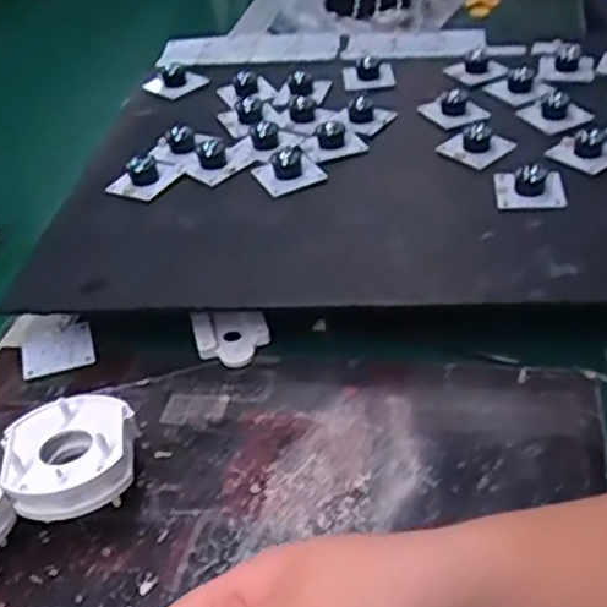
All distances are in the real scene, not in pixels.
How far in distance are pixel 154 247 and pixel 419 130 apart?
232 millimetres

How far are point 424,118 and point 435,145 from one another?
0.056 metres

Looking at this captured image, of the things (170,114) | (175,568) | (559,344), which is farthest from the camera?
(170,114)

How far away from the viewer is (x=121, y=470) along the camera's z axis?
389 mm

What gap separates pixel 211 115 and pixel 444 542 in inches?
19.37

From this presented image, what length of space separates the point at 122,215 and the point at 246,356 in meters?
0.149

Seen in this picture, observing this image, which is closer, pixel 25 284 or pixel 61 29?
pixel 25 284

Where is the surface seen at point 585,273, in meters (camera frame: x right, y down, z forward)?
(0.162, -0.018, 0.441)

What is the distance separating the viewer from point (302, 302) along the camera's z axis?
466 millimetres

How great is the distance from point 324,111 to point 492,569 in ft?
1.493

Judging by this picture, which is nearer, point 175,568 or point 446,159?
point 175,568

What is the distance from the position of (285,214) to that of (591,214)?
0.201 m

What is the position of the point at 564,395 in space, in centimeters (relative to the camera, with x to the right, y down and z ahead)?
(14.5, 5.1, 42.2)

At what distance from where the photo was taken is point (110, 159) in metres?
0.646

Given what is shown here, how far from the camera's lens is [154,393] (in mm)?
471

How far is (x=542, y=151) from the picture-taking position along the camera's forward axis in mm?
563

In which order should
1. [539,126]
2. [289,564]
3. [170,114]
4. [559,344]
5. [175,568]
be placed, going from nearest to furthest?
[289,564]
[175,568]
[559,344]
[539,126]
[170,114]

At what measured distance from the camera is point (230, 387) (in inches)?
18.29

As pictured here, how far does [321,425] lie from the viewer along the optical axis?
1.415ft

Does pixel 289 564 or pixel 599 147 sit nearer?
pixel 289 564

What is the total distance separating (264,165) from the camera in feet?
1.930

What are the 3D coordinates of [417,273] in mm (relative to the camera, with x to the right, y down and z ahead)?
(70, -18, 475)

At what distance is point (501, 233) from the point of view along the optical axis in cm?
49.4
